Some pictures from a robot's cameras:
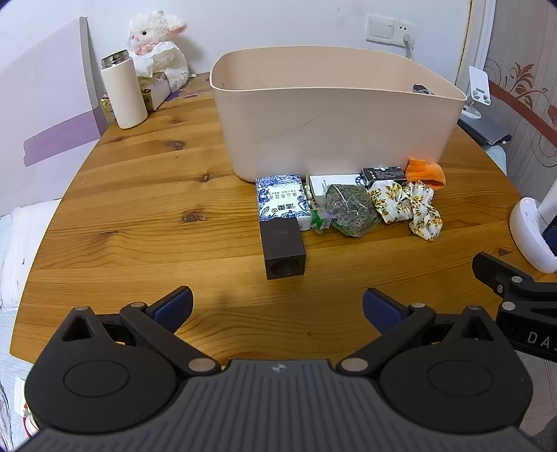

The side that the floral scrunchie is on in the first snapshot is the right.
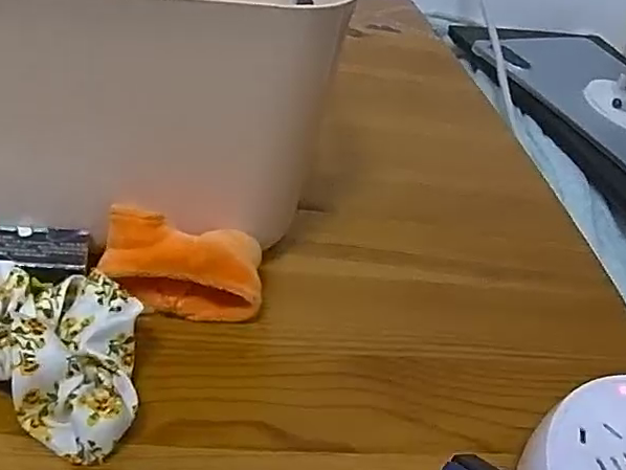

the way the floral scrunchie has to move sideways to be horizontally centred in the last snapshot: right.
